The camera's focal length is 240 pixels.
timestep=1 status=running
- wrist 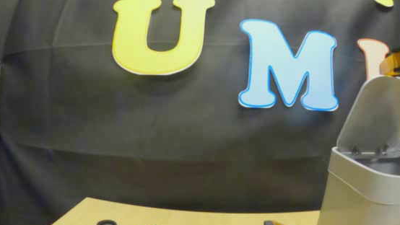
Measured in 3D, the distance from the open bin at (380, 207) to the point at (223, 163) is 19.9 inches.
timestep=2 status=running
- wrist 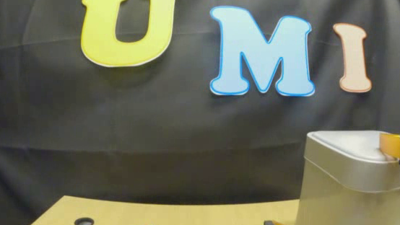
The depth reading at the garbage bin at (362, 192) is 9.1 inches.
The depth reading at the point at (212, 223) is 21.1 inches.
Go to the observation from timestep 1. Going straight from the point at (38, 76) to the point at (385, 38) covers 57.0 inches.
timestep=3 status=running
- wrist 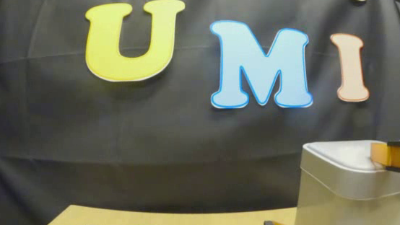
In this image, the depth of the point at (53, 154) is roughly 26.2 inches.
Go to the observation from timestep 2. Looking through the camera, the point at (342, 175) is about 10.3 inches away.
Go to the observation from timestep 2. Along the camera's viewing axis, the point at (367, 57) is 30.1 inches out.
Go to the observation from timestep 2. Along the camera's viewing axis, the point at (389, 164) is 8.3 inches out.
